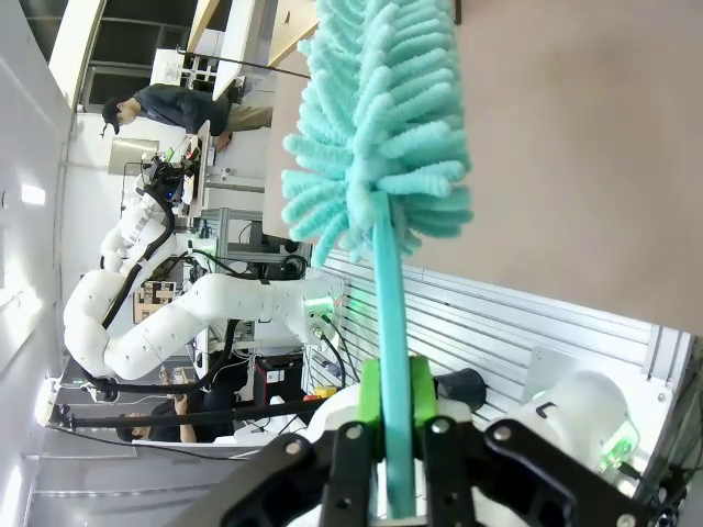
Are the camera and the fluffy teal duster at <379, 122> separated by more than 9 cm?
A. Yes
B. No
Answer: A
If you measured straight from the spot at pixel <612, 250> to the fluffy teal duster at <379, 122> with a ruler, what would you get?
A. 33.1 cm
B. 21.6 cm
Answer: A
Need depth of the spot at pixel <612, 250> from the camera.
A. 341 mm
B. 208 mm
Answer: A
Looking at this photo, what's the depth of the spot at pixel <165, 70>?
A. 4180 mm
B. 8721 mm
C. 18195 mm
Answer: A
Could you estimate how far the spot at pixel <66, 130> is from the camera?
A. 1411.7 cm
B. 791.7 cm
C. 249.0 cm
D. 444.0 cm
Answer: D
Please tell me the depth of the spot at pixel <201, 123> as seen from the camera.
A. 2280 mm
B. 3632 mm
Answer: A
